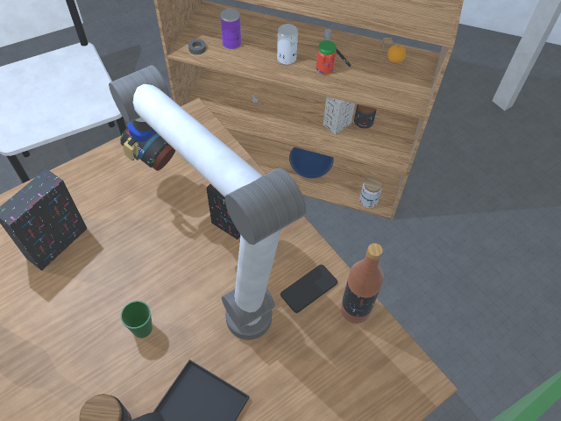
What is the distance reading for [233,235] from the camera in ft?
4.931

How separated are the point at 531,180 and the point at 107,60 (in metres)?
2.044

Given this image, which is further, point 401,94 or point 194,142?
point 401,94

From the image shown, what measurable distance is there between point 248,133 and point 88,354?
1.073 m

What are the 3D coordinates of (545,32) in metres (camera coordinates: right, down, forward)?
(1.061, -0.714, 2.266)

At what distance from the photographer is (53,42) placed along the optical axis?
2.833m

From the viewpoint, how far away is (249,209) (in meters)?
0.814

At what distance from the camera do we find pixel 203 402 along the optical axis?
127.2cm

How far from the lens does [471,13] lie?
2.918 m

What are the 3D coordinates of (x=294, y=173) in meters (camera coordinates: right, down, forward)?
(0.058, -0.158, 2.406)

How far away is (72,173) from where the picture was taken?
5.304ft

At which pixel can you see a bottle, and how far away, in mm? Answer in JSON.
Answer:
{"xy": [363, 286], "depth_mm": 1226}

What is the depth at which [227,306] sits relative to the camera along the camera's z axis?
129.4 cm

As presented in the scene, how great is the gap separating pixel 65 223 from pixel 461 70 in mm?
2105

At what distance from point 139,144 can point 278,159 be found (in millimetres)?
1101

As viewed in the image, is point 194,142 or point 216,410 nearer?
point 194,142

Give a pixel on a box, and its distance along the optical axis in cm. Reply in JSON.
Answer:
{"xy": [42, 219], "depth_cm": 134.5}

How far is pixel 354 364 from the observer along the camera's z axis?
52.37 inches

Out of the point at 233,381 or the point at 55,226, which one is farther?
the point at 55,226
